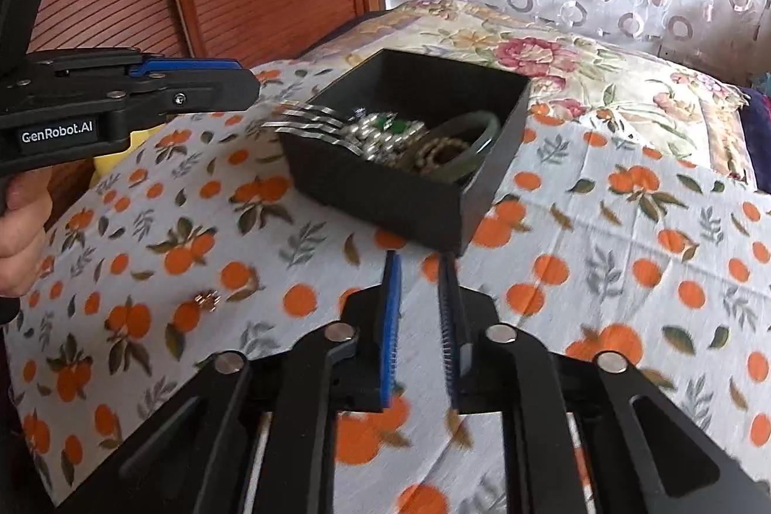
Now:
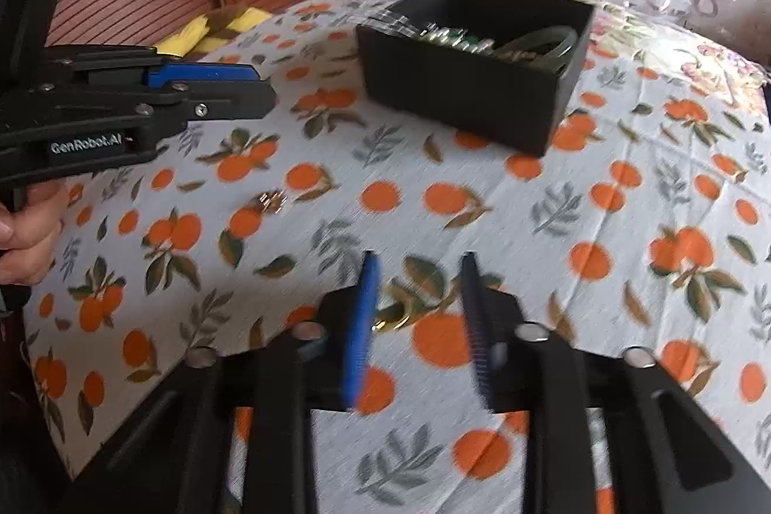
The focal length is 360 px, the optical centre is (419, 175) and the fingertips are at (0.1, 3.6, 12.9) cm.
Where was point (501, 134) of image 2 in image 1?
[418, 234]
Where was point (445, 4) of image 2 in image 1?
[376, 84]
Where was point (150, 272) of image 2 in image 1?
[112, 354]
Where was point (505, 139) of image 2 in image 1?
[423, 238]
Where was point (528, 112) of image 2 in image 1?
[438, 219]
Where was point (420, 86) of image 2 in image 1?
[338, 187]
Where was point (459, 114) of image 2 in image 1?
[377, 213]
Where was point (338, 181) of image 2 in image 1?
[264, 282]
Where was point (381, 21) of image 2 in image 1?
[301, 119]
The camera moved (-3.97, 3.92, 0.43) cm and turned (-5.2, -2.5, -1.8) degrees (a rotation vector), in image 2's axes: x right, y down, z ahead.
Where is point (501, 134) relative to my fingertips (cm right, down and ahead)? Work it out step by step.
Same point in image 1: (418, 234)
Lens distortion: small
With the camera's turn undone = (418, 234) rotated by (5.2, 2.5, 1.8) degrees = (432, 201)
Parallax in x = 432 - 501 = -69 px
Pixels from centre = 432 - 419 = 13 px
Depth = (focal length * move right - pixels from centre * move ahead) / parallax = (360 * (-3.97) - 13 * 0.43) / (-69) = (-1429.2 - 5.59) / (-69) = -1434.79 / (-69) = 20.8 cm
Right of the camera = (x - centre x) * depth / focal length = (501 - 419) * 20.8 / 360 = 4.7 cm
Down from the camera = (y - centre y) * depth / focal length = (134 - 175) * 20.8 / 360 = -2.4 cm
Offset = (right, down, depth) - fingertips = (4.7, -2.4, 20.8) - (0.1, 3.6, 12.9) = (4.6, -6.0, 7.9) cm
Between the fingers? no
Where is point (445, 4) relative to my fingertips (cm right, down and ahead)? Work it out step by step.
Same point in image 1: (376, 84)
Lens distortion: small
With the camera's turn undone = (376, 84) rotated by (5.2, 2.5, 1.8) degrees = (394, 48)
Parallax in x = 394 - 445 = -51 px
Pixels from centre = 394 - 419 = -25 px
Depth = (focal length * move right - pixels from centre * move ahead) / parallax = (360 * (-3.97) - (-25) * 0.43) / (-51) = (-1429.2 - (-10.75)) / (-51) = -1418.45 / (-51) = 27.8 cm
Right of the camera ≈ 2.2 cm
Down from the camera ≈ -14.3 cm
Offset = (right, down, depth) - fingertips = (2.2, -14.3, 27.8) - (0.1, 3.6, 12.9) = (2.1, -17.9, 14.9) cm
Between the fingers? no
